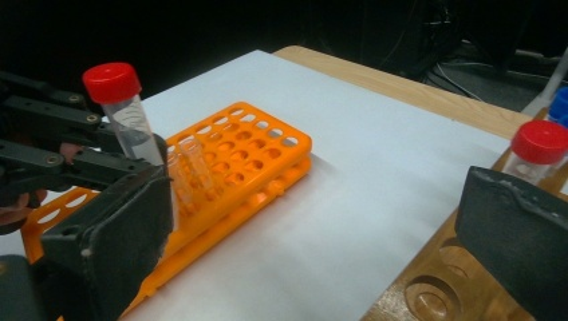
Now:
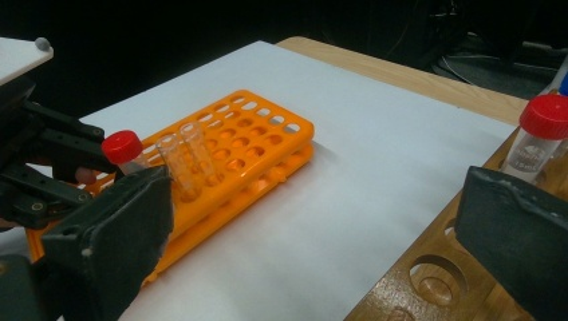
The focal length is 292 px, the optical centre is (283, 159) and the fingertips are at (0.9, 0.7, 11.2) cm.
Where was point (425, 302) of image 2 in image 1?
[421, 319]
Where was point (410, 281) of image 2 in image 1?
[406, 300]
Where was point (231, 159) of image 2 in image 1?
[230, 173]
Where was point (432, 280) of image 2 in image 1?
[427, 295]
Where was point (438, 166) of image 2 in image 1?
[434, 180]
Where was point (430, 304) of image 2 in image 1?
[426, 320]
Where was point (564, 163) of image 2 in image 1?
[556, 183]
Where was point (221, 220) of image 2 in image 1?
[220, 233]
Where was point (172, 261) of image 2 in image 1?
[171, 275]
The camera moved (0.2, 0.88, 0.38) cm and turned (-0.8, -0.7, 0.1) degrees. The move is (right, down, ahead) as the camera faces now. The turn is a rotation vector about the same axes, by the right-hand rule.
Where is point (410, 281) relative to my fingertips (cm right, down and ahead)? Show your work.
Same point in image 1: (406, 300)
Lens distortion: small
Corrected for the turn = (406, 300) rotated by (0.8, 0.7, -0.1) degrees = (410, 296)
Shift in y = 296 - 281 = 15 px
Pixels from centre = 296 - 159 = 137 px
Depth = (focal length * move down - pixels from centre * move ahead) / shift = (292 * 0.88 - 137 * 0.38) / 15 = (256.96 - 52.06) / 15 = 204.9 / 15 = 13.7 cm
Right of the camera = (x - centre x) * depth / focal length = (410 - 283) * 13.7 / 292 = 6.0 cm
Down from the camera = (y - centre y) * depth / focal length = (281 - 159) * 13.7 / 292 = 5.7 cm
Offset = (right, down, depth) - fingertips = (6.0, 5.7, 13.7) - (0.9, 0.7, 11.2) = (5.1, 5.0, 2.5) cm
Between the fingers? no
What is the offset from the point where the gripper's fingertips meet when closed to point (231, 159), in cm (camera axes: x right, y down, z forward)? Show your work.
Same point in image 1: (230, 173)
Lens distortion: small
Corrected for the turn = (230, 173) rotated by (0.8, 0.7, -0.1) degrees = (234, 169)
Shift in y = 169 - 159 = 10 px
Pixels from centre = 169 - 159 = 10 px
Depth = (focal length * move down - pixels from centre * move ahead) / shift = (292 * 0.88 - 10 * 0.38) / 10 = (256.96 - 3.8) / 10 = 253.16 / 10 = 25.3 cm
Right of the camera = (x - centre x) * depth / focal length = (231 - 283) * 25.3 / 292 = -4.5 cm
Down from the camera = (y - centre y) * depth / focal length = (159 - 159) * 25.3 / 292 = 0.0 cm
Offset = (right, down, depth) - fingertips = (-4.5, 0.0, 25.3) - (0.9, 0.7, 11.2) = (-5.4, -0.7, 14.1) cm
Between the fingers? no
